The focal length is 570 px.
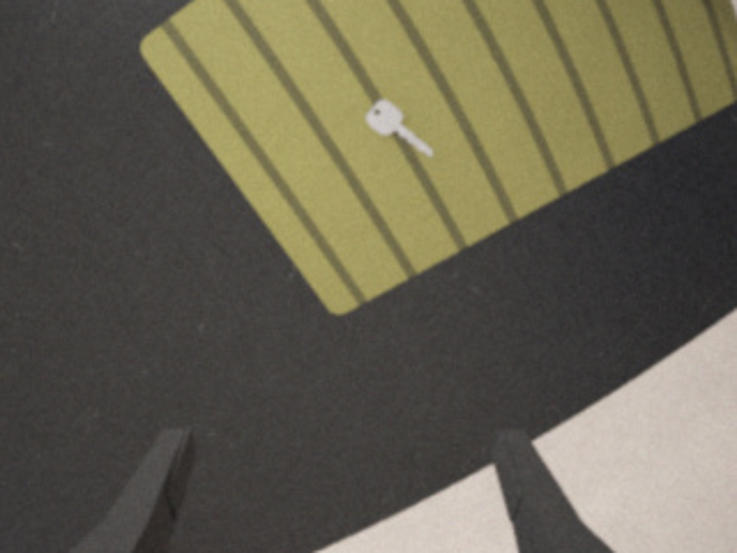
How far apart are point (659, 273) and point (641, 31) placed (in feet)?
0.696

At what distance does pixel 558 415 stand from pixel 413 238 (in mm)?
246

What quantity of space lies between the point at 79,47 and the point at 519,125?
32.5 centimetres

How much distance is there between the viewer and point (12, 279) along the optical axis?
427 mm

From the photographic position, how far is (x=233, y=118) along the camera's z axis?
15.18 inches

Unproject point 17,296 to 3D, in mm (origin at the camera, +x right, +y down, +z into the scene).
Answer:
(-309, 12, 434)

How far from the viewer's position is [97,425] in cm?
50.2

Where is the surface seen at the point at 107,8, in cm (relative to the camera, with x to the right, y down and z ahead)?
(-18.0, -19.3, 34.1)

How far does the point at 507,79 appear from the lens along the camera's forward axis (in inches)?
15.17

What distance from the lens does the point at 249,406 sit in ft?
1.645

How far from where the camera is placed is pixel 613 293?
473mm

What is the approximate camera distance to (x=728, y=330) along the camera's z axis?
1.380m

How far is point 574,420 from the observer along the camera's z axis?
1476 mm

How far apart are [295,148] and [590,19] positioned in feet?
0.779
